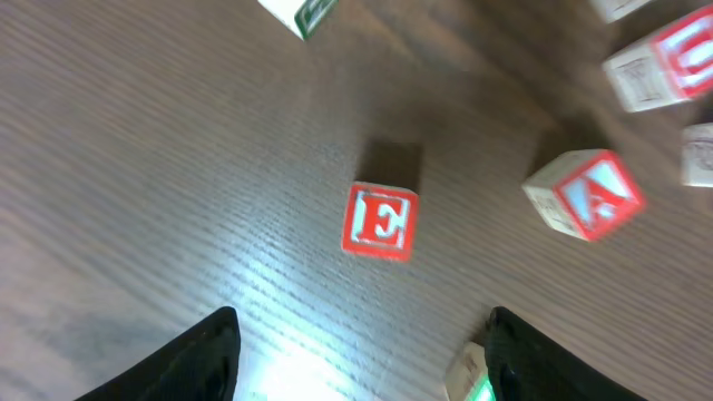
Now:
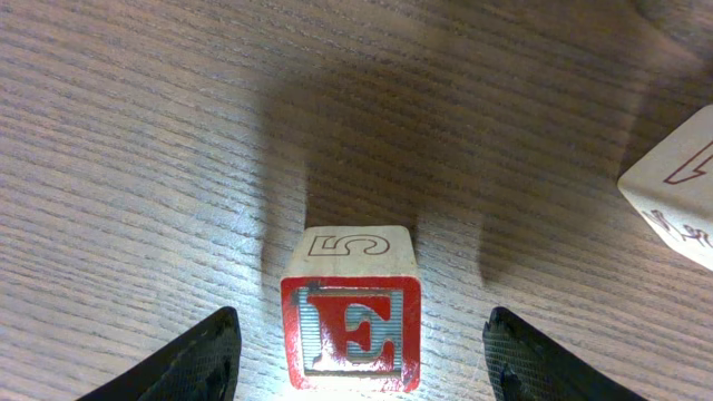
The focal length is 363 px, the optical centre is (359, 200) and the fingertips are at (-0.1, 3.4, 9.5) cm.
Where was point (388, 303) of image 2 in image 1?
[401, 206]
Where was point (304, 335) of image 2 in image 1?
[356, 219]
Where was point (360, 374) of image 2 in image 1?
[379, 246]
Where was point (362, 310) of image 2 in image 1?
[387, 209]
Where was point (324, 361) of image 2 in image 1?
[363, 235]
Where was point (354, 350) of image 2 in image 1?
[379, 231]
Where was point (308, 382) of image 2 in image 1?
[351, 247]
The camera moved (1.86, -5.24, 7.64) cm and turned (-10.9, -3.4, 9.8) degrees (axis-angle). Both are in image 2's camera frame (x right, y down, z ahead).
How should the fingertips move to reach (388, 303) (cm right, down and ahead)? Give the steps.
Match in image 1: (401, 206)
Lens distortion: small
Corrected for the turn = (401, 206) rotated by (10.9, 3.4, -9.8) degrees = (418, 127)
Parallax in y = 127 - 303 = -176 px
Pixels from centre = 127 - 200 = -73 px
Depth = (focal length * move down - pixels from centre * move ahead) / parallax = (363 * (-5.24) - (-73) * 7.64) / (-176) = (-1902.12 - (-557.72)) / (-176) = -1344.4 / (-176) = 7.6 cm
Right of the camera = (x - centre x) * depth / focal length = (388 - 359) * 7.6 / 363 = 0.6 cm
Down from the camera = (y - centre y) * depth / focal length = (303 - 200) * 7.6 / 363 = 2.2 cm
From the fingertips = (right, down, depth) - fingertips = (0.6, 2.2, 7.6) - (-0.1, 3.4, 9.5) = (0.7, -1.2, -1.9) cm
Between the fingers? no
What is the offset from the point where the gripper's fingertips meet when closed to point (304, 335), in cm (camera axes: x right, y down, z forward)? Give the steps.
Match in image 1: (356, 219)
Lens distortion: small
Corrected for the turn = (356, 219) rotated by (10.9, 3.4, -9.8) degrees = (375, 148)
Parallax in y = 148 - 335 = -187 px
Pixels from centre = 148 - 200 = -52 px
Depth = (focal length * move down - pixels from centre * move ahead) / parallax = (363 * (-5.24) - (-52) * 7.64) / (-187) = (-1902.12 - (-397.28)) / (-187) = -1504.84 / (-187) = 8.0 cm
Right of the camera = (x - centre x) * depth / focal length = (304 - 359) * 8.0 / 363 = -1.2 cm
Down from the camera = (y - centre y) * depth / focal length = (335 - 200) * 8.0 / 363 = 3.0 cm
From the fingertips = (right, down, depth) - fingertips = (-1.2, 3.0, 8.0) - (-0.1, 3.4, 9.5) = (-1.1, -0.4, -1.5) cm
Between the fingers? yes
